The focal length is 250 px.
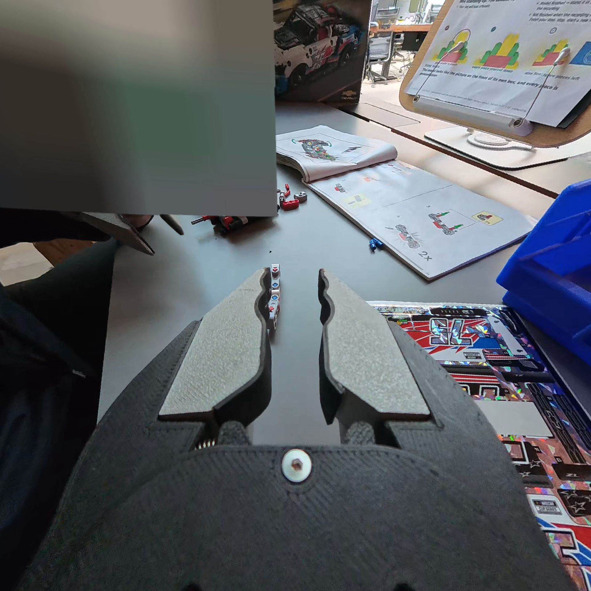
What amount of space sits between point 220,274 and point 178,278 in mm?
44

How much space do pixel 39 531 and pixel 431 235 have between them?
1.486 feet

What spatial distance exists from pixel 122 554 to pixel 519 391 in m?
0.23

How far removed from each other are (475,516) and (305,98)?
3.353ft

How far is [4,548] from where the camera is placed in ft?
0.58

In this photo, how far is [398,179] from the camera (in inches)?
15.48

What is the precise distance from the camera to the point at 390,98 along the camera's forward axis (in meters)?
3.33

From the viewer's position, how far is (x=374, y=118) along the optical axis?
663 mm

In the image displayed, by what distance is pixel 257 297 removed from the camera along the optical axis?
108 millimetres

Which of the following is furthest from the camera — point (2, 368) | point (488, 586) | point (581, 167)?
point (581, 167)

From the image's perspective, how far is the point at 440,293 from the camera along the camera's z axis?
238 millimetres

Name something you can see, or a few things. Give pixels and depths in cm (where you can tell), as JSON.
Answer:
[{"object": "booklet", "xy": [416, 207], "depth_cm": 33.9}, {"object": "grey beam assembly", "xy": [274, 297]}, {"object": "sticker sheet", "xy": [479, 351], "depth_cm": 19.6}]

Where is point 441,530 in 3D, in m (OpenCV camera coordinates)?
(0.025, 0.040, 0.042)

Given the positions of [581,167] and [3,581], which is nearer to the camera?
[3,581]

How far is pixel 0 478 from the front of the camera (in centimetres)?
18.2

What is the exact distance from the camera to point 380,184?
1.252 ft

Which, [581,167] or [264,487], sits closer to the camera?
[264,487]

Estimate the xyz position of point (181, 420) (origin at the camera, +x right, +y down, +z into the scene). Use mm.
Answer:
(-29, 31, 63)
